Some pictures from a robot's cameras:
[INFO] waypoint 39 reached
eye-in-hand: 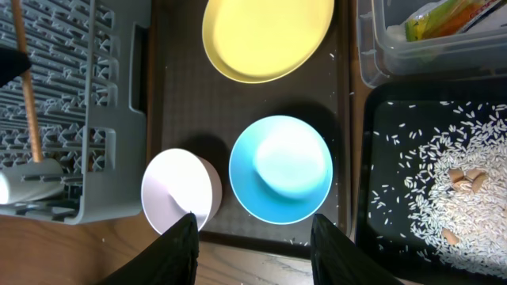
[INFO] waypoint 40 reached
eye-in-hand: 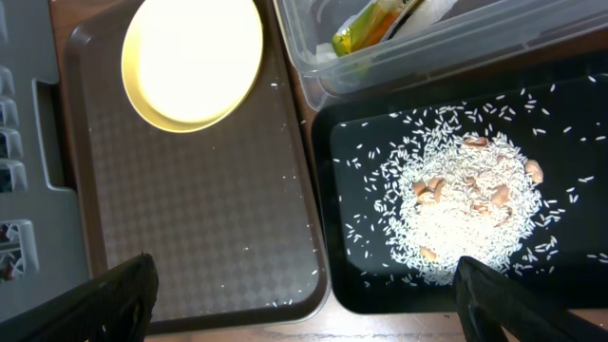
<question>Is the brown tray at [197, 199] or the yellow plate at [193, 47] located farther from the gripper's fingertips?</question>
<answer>yellow plate</answer>
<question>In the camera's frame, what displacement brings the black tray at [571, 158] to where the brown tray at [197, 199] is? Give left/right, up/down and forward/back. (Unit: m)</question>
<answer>left by 0.350; down by 0.044; forward by 0.100</answer>
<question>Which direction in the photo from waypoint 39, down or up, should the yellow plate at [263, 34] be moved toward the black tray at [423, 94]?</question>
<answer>down</answer>
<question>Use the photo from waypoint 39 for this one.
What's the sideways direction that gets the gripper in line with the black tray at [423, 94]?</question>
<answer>right</answer>
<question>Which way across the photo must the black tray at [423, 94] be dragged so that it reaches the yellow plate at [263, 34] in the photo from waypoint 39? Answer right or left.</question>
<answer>left</answer>
